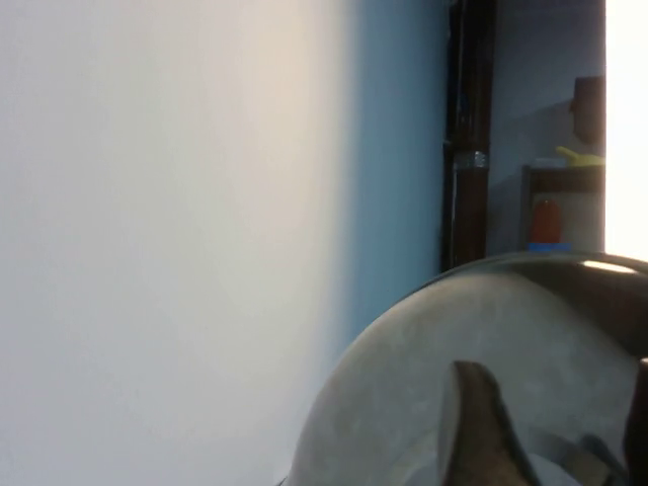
1. How far is point <188, 157> beyond point <118, 325> as seen from the camera?
A. 0.126 meters
B. 0.199 meters
A. 0.126 meters
2. How far is it from point <175, 330> over to point <114, 312>?
A. 0.249 meters
B. 0.125 meters
B. 0.125 meters
3. Please report the distance between the lens and point <175, 330>.
A. 0.435 meters
B. 0.783 meters
B. 0.783 meters
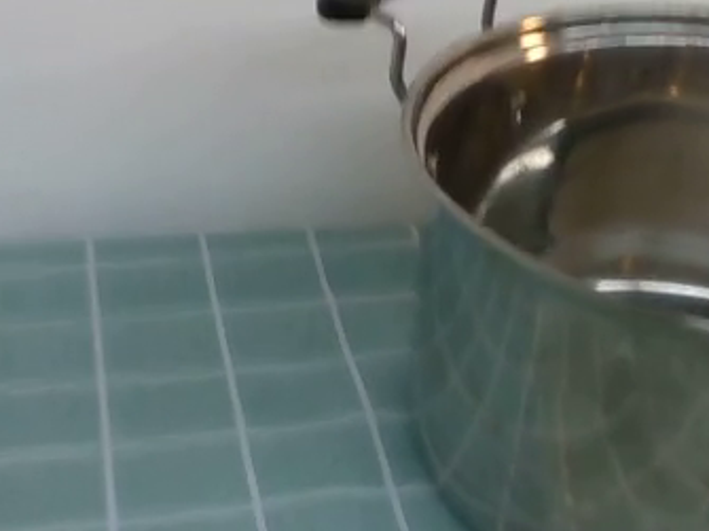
4. How far is point <7, 242> beyond point <595, 460> as seen from the camera?
A. 0.324 meters
B. 0.219 meters
C. 0.148 meters
D. 0.480 meters
B. 0.219 meters
5. How far is it from point <229, 15> over to point <7, 242>?
A. 0.078 meters
B. 0.147 meters
B. 0.147 meters
6. Please report the distance between the lens and point <229, 15>.
A. 0.286 meters
B. 0.401 meters
C. 0.562 meters
D. 0.786 meters
C. 0.562 meters
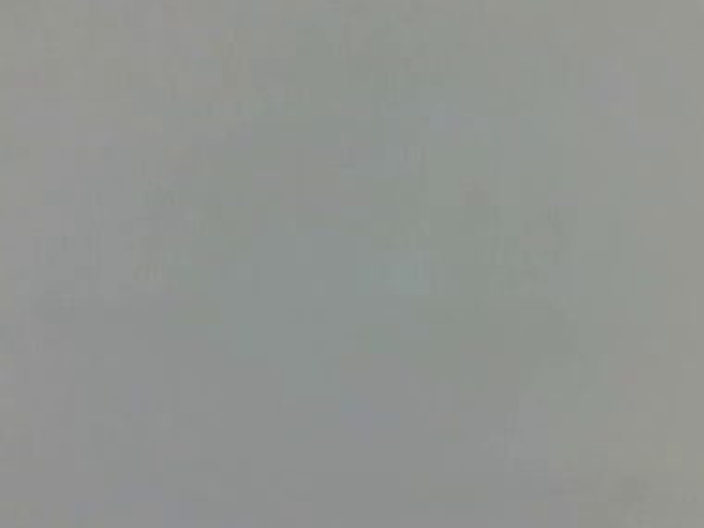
7. How far is it from point <245, 451> over to point <130, 467>?
A. 0.021 meters
B. 0.077 meters
C. 0.050 meters
D. 0.032 meters
C. 0.050 meters
8. Please report the distance between the lens and point <110, 4>.
A. 0.450 meters
B. 0.843 meters
A. 0.450 meters
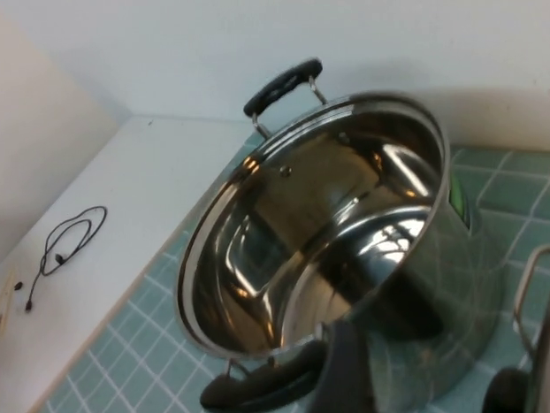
9. How far is it from point <439, 58> over to point <322, 245>?
A. 0.125 meters
B. 0.197 meters
B. 0.197 meters
10. Please report the distance between the lens and point <123, 323>.
A. 1.390 meters
B. 0.695 meters
C. 5.560 meters
D. 2.780 meters
B. 0.695 meters
